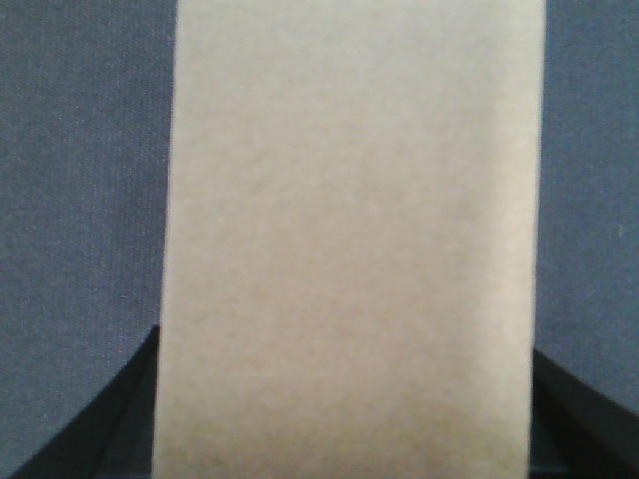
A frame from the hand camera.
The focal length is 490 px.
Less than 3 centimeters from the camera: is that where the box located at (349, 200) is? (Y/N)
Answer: N.
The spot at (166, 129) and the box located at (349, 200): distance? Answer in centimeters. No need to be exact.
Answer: Approximately 16 centimeters.
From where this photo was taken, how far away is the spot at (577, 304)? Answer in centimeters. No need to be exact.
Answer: Approximately 22 centimeters.
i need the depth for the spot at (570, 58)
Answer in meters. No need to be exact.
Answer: Approximately 0.22 meters.
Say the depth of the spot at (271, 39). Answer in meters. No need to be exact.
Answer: Approximately 0.07 meters.
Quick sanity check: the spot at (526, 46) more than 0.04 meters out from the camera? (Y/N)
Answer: Y.
